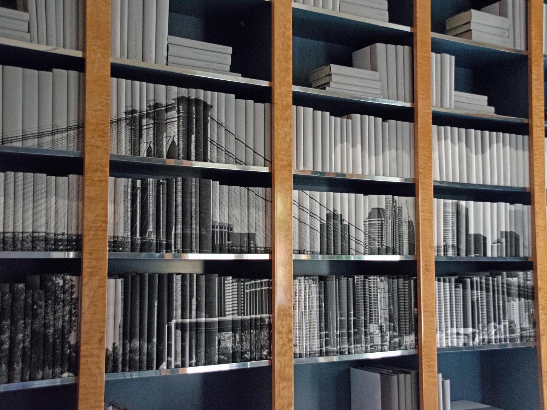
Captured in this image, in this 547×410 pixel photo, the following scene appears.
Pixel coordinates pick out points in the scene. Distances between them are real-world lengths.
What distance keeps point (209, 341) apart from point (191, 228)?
405 mm

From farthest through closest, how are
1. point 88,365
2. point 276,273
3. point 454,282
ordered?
1. point 454,282
2. point 276,273
3. point 88,365

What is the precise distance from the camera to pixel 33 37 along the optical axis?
197 cm

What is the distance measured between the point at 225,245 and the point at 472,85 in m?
1.76

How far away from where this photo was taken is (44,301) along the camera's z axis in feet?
6.28

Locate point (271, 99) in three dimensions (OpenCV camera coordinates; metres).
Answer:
(-0.01, -0.41, 2.36)

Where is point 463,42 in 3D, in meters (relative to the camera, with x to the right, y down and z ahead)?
(0.86, -0.74, 2.76)

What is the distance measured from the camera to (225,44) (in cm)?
262

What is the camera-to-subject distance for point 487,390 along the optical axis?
3116mm

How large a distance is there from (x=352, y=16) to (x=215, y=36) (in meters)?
0.58

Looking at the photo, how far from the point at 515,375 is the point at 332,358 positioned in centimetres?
115

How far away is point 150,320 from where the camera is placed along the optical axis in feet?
6.79

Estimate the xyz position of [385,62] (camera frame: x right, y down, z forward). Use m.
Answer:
(0.48, -0.62, 2.64)

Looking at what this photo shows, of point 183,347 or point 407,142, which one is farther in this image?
point 407,142

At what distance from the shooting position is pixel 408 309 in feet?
8.47

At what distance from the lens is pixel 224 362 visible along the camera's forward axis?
218 centimetres

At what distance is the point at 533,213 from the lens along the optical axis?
2.86 m

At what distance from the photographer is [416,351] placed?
2.56 metres

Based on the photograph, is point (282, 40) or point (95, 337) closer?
point (95, 337)

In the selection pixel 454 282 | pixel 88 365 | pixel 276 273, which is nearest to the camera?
pixel 88 365

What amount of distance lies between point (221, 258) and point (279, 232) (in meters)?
0.26

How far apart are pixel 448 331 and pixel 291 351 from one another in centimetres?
79

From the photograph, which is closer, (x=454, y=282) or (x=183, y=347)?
(x=183, y=347)
